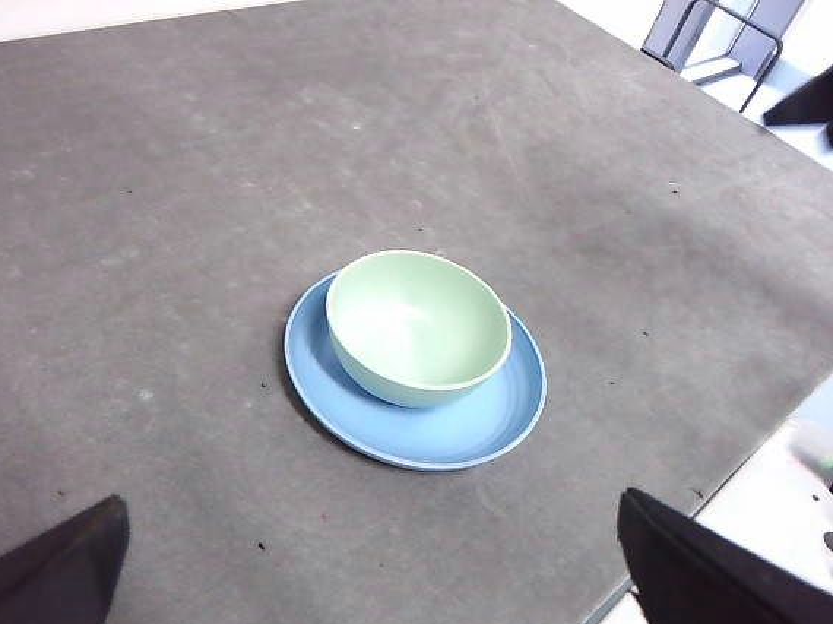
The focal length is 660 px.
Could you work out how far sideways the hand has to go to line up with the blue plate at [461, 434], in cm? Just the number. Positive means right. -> 5.9
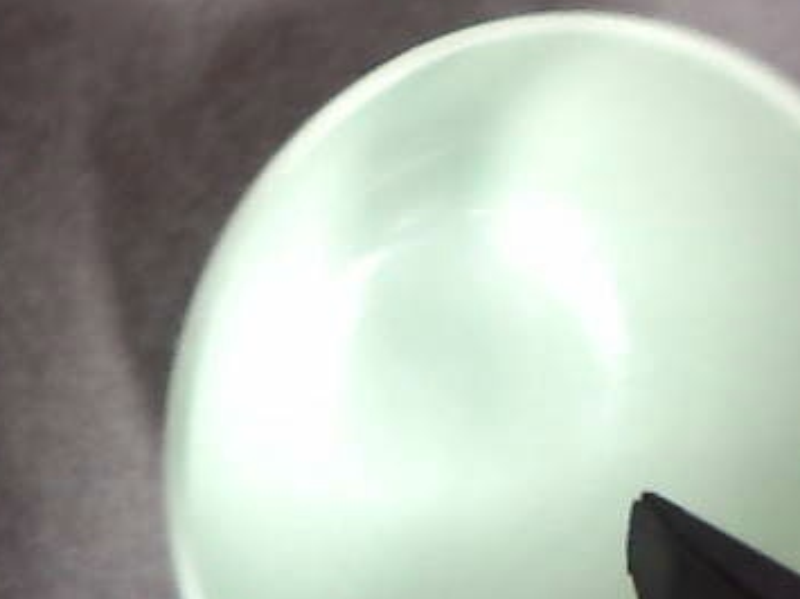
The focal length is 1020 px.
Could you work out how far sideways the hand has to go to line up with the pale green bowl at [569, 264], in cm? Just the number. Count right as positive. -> 6.1
